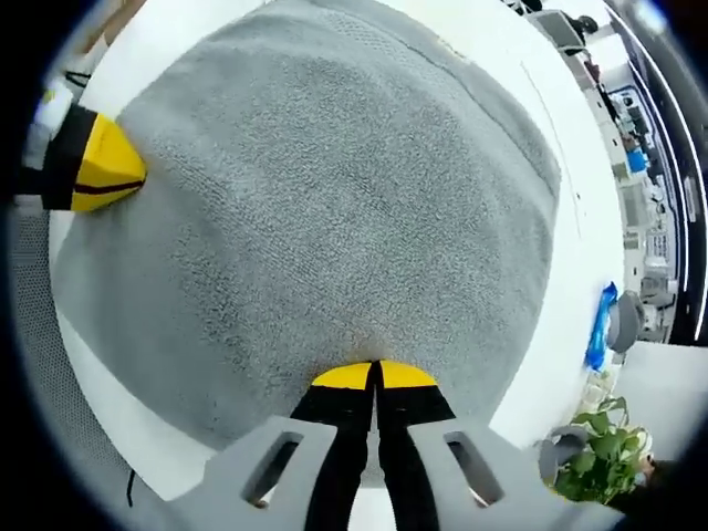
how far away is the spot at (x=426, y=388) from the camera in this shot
7.9cm.
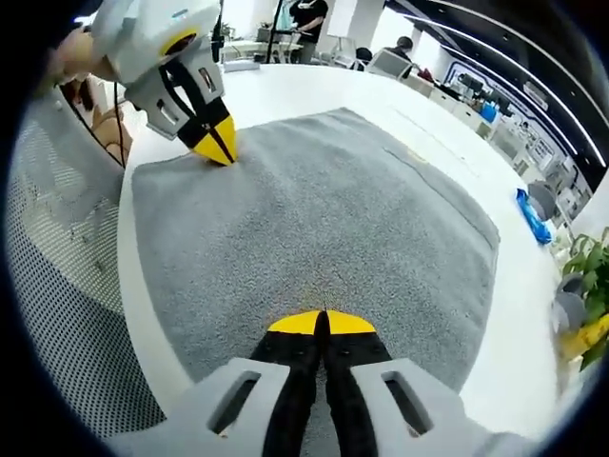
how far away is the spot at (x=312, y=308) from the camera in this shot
11.9cm.
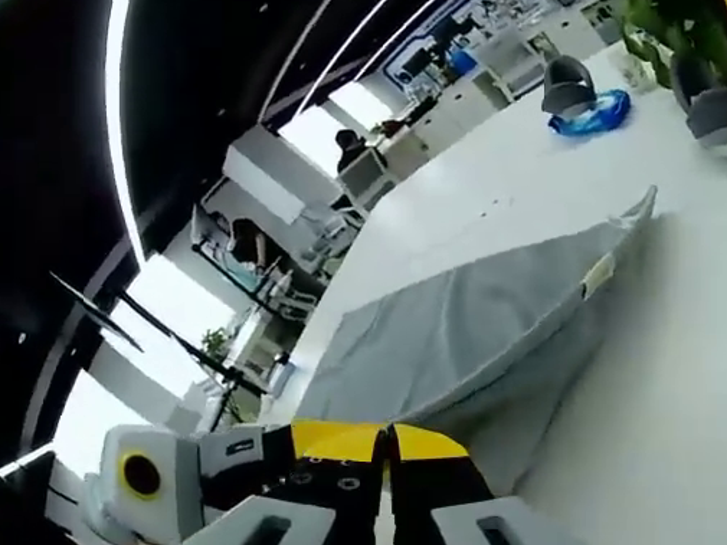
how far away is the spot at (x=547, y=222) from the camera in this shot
35.5cm.
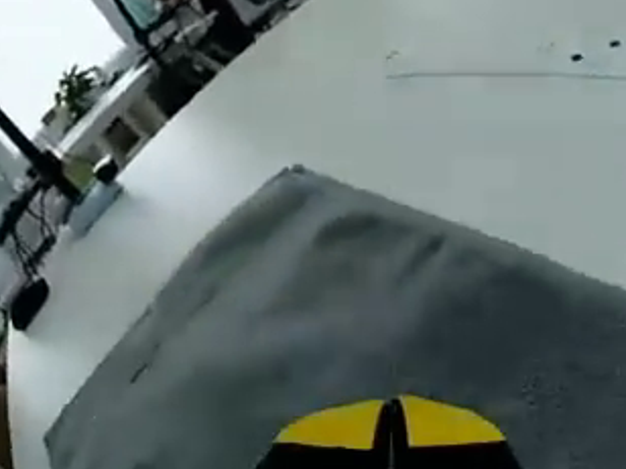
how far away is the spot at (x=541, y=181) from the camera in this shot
20.4cm.
